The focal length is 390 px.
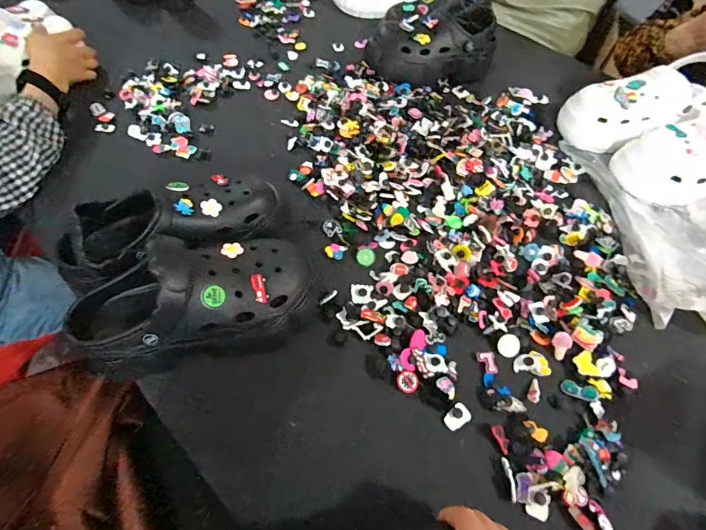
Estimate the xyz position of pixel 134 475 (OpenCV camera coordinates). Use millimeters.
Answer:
(-376, 361, 670)

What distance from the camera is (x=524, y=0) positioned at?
1713 mm

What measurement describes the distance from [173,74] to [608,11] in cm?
196.6

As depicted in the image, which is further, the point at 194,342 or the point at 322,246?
the point at 322,246

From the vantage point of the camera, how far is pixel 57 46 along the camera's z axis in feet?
2.215

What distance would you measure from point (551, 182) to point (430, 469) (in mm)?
472

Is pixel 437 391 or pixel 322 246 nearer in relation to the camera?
pixel 437 391

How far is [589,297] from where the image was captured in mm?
508

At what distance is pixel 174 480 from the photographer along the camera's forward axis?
672 millimetres

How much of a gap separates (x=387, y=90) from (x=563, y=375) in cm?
53.7

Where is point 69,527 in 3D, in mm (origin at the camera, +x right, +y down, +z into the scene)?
(-457, 423, 629)

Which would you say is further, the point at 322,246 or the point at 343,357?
the point at 322,246

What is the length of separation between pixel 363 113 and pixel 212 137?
0.261 m

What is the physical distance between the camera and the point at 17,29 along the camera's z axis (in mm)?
672

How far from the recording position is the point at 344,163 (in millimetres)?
625

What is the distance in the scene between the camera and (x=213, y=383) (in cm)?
45.1

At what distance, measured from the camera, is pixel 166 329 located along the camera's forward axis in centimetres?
40.7

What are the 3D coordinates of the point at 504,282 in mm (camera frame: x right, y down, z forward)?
(204, 23, 526)

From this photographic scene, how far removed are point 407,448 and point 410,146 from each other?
0.454 metres

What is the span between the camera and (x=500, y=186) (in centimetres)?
60.2

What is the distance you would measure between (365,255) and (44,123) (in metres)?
0.535

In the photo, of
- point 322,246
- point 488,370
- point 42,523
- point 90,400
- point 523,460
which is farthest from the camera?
point 90,400

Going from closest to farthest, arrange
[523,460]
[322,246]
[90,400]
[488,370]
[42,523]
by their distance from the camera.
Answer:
[523,460] → [488,370] → [322,246] → [42,523] → [90,400]
